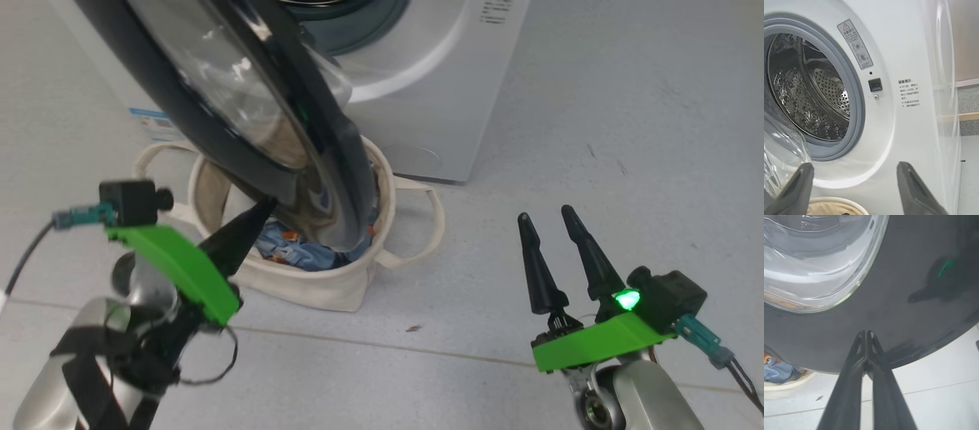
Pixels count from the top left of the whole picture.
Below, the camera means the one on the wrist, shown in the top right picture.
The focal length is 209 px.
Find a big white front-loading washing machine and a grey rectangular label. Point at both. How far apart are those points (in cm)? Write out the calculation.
Big white front-loading washing machine: pixel (920, 139), depth ≈ 38.5 cm
Grey rectangular label: pixel (855, 43), depth ≈ 36.1 cm
Gap in the image plane ≈ 20.7 cm
Depth gap = 38.5 - 36.1 = 2.4 cm
Distance = √(gap in the image plane² + depth gap²) = √(20.7² + 2.4²) = 20.8 cm
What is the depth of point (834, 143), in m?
0.570
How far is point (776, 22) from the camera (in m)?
0.403
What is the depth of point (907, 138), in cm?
39.6
